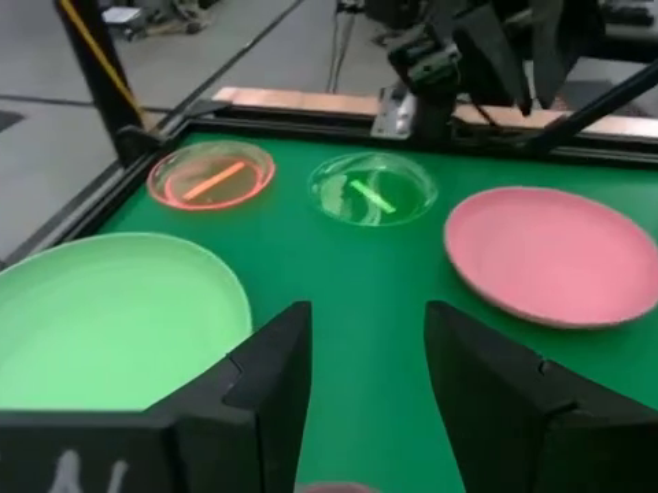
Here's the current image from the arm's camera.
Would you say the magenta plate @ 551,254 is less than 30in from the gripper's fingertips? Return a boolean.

true

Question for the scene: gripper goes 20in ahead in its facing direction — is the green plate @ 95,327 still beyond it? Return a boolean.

false

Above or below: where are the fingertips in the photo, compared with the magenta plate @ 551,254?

below

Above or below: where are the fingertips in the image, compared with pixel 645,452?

above

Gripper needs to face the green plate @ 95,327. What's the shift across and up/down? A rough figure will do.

8in to the left, then 5in down

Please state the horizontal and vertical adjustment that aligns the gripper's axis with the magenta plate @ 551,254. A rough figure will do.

8in to the right, then 4in down

